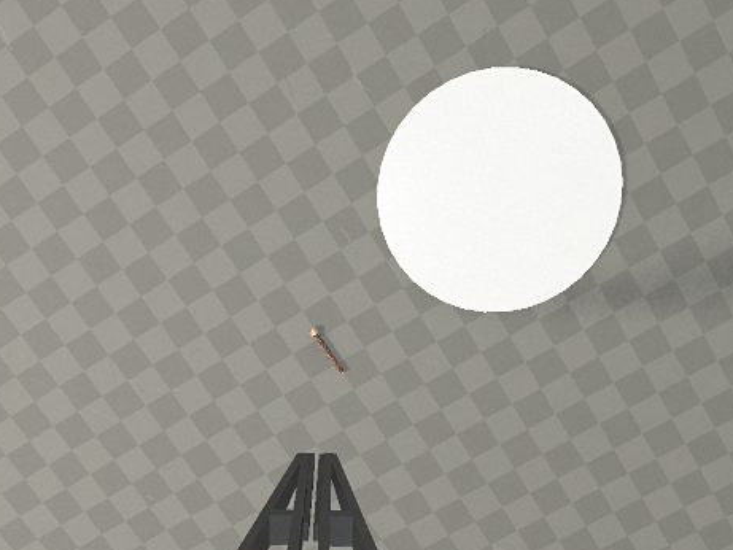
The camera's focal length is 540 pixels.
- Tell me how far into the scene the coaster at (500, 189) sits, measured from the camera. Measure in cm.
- Roughly 23.8 centimetres
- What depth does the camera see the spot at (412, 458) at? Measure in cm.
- Roughly 26.5 centimetres
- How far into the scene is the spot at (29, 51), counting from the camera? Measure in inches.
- Roughly 8.9 inches
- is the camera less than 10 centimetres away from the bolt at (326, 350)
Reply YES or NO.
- NO
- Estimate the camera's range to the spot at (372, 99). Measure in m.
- Roughly 0.233 metres
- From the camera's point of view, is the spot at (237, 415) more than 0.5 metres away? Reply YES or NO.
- NO
